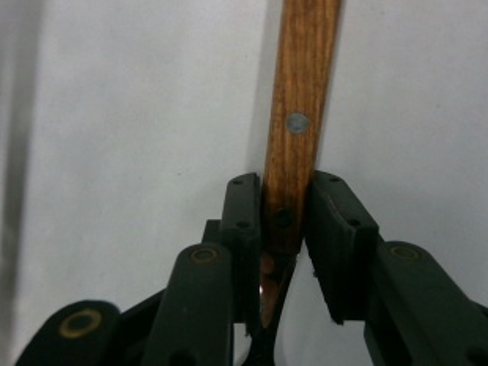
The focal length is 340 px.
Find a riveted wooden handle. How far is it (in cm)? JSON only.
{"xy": [299, 106], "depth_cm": 8.1}
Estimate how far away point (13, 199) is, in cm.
11.2
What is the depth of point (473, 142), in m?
0.100
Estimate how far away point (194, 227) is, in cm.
11.0
